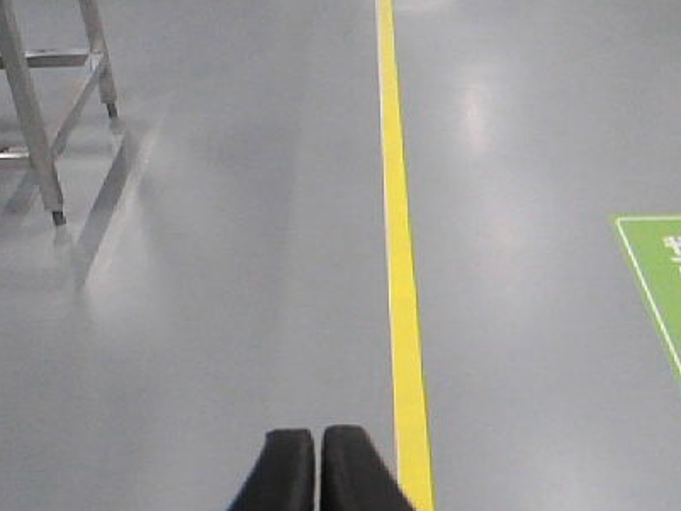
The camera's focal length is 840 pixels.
is pixel 357,138 more distant from the lens than pixel 180,267
(yes/no)
=> yes
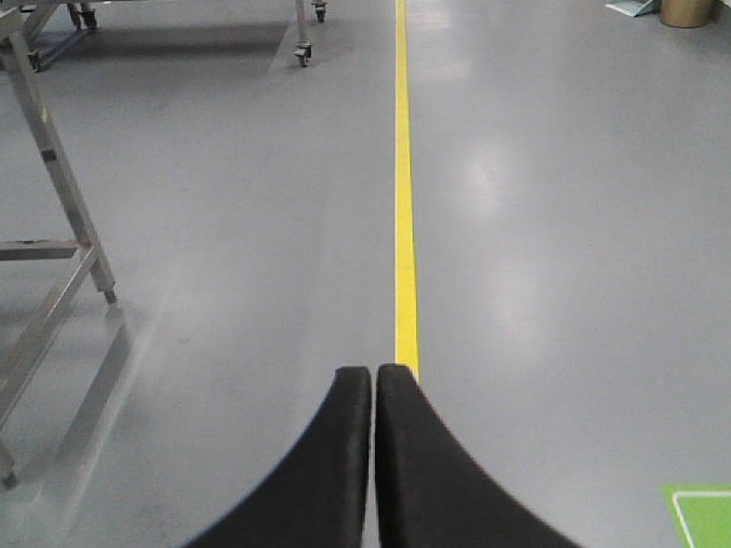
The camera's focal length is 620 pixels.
is pixel 200,24 more distant from the lens than pixel 358,537
(yes/no)
=> yes
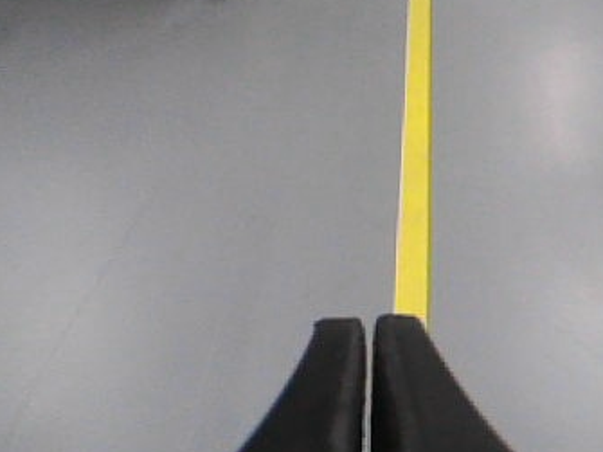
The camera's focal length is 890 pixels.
is pixel 195,281 more distant from the lens than pixel 386,81
(yes/no)
=> no
